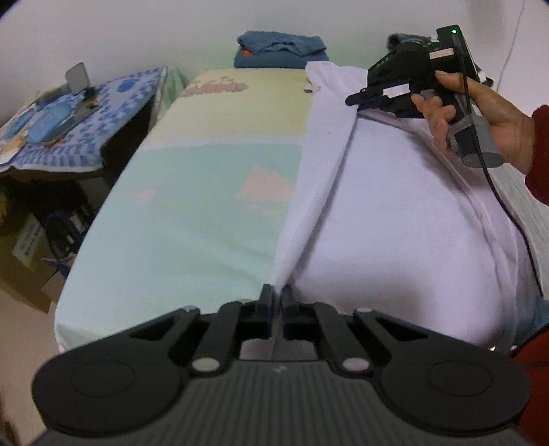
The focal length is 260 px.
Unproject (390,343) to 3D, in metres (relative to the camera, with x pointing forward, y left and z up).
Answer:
(0.066, -0.032, -0.034)

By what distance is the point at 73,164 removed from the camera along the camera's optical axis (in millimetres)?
358

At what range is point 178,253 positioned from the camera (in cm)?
20.9

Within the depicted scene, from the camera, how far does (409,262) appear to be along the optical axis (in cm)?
20.4

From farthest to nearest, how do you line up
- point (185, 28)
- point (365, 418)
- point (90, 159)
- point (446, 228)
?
point (185, 28), point (90, 159), point (446, 228), point (365, 418)

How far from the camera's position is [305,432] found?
38 mm

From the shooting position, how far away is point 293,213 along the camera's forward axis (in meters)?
0.227

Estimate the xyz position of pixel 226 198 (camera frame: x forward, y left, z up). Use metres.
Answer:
(0.252, 0.055, 0.030)

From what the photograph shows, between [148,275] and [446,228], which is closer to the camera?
[148,275]

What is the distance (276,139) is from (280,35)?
43.4 cm

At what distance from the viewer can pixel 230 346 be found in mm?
69

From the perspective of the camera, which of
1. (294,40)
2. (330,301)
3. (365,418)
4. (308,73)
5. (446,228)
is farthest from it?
(294,40)

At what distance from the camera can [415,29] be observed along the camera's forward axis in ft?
1.810

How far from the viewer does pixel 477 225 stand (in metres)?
0.233

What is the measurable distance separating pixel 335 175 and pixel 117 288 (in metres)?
0.239

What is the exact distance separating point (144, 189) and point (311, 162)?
0.192 metres

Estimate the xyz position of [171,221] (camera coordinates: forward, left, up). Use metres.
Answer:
(0.232, 0.107, 0.007)

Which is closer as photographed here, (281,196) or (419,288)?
(419,288)

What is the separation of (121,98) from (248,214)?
1.724 ft

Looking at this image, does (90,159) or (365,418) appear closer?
(365,418)

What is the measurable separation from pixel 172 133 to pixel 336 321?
34.6 cm

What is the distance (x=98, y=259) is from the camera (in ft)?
0.650

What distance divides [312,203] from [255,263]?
0.075 meters
